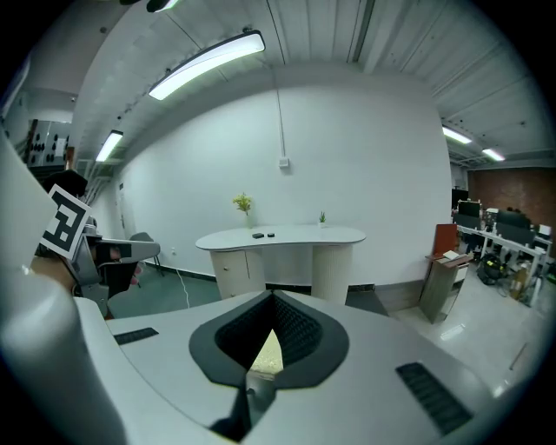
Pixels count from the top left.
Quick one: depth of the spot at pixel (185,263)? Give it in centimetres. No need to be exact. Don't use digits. one hundred sixty-eight centimetres
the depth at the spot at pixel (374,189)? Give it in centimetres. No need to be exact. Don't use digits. one hundred one centimetres
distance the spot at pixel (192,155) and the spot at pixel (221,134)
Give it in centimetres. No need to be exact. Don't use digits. forty-six centimetres
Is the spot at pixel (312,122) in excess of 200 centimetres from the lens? nope
